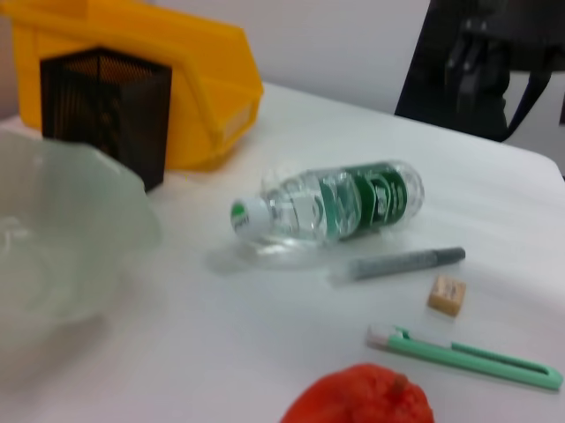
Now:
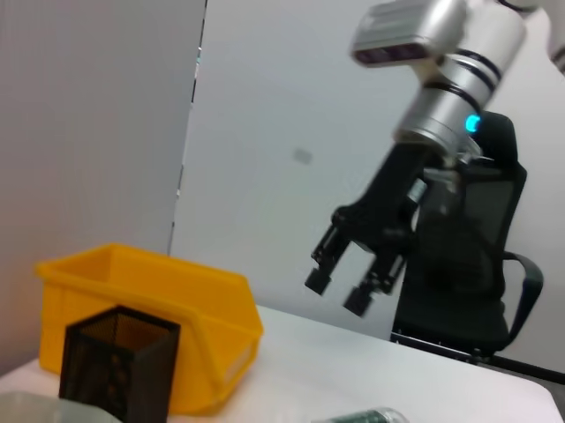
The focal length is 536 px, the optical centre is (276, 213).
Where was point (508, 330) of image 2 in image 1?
[507, 125]
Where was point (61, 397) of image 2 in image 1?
[44, 137]
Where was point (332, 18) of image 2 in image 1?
out of view
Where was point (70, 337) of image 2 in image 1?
[48, 72]
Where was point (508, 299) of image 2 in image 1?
[511, 96]
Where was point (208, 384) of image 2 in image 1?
[206, 137]
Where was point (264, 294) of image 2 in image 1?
[262, 68]
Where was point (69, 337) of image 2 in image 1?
[47, 72]
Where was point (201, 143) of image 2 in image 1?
out of view
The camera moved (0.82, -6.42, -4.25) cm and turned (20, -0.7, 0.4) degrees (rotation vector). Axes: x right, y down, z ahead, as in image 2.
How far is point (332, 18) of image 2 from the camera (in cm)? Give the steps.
Same point in image 1: out of view, so can't triangulate
Depth by eye: about 82.3 cm
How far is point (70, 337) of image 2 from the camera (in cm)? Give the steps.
Same point in image 1: (48, 72)
Lens distortion: small
Without the rotation = (48, 72) rotated by (-20, 0.7, -0.4) degrees = (62, 264)
Disparity in y = 264 - 337 = -73 px
Pixels from centre = 264 - 213 = 51 px
Depth = (focal length * move down - pixels from centre * move ahead) / disparity = (536 * (-6.42) - 51 * (-4.25)) / (-73) = (-3441.12 - (-216.75)) / (-73) = -3224.37 / (-73) = 44.2 cm
